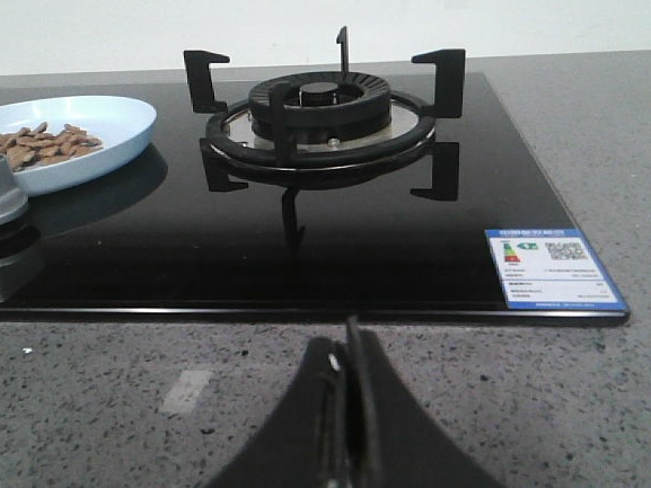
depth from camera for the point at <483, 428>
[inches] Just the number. 7
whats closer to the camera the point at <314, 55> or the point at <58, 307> point at <58, 307>
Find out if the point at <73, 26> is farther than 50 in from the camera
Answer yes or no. no
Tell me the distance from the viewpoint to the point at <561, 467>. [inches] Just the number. 7
